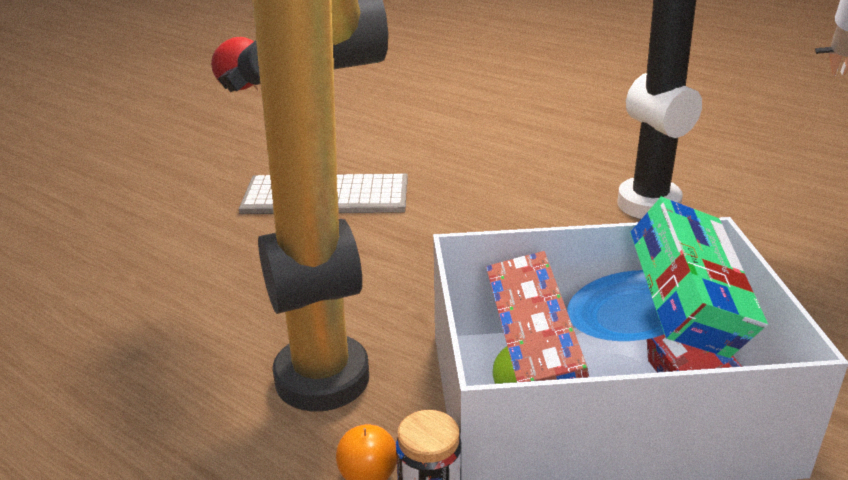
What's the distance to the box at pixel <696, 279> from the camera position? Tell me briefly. The camera is 87.4 centimetres from the box at pixel <696, 279>.
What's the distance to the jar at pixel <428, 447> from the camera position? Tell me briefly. The camera is 79.4 centimetres from the jar at pixel <428, 447>.
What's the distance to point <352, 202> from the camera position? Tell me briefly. The camera is 144.5 centimetres from point <352, 202>.
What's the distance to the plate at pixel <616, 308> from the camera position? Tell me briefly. The camera is 102.5 centimetres from the plate at pixel <616, 308>.
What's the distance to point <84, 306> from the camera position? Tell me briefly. The camera is 121.9 centimetres from point <84, 306>.
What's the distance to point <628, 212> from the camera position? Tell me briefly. The camera is 141.4 centimetres from point <628, 212>.
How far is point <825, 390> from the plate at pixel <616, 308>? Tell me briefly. approx 26.5 centimetres
